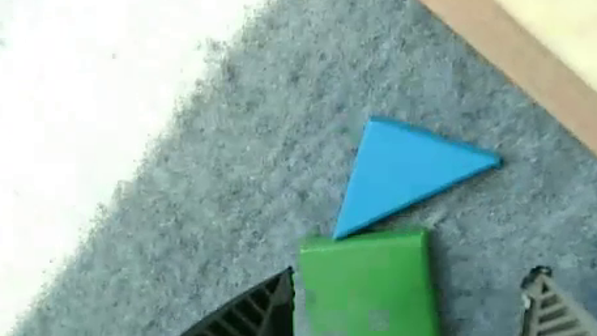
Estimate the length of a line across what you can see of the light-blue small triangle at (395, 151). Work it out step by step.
Real span ≈ 2.4 cm
Endpoints: (380, 118), (419, 202)
Span in pixels = √((419 − 380)² + (202 − 118)²) = 93 px
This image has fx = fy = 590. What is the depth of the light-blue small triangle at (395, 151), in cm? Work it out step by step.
Depth = focal length × real span ÷ span in pixels = 590 × 2.4 ÷ 93 = 15.2 cm
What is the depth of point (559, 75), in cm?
13.7
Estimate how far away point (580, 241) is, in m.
0.15
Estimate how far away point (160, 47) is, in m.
0.17
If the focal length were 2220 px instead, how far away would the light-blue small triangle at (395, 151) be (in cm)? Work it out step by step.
Depth = focal length × real span ÷ span in pixels = 2220 × 2.4 ÷ 93 = 57.3 cm
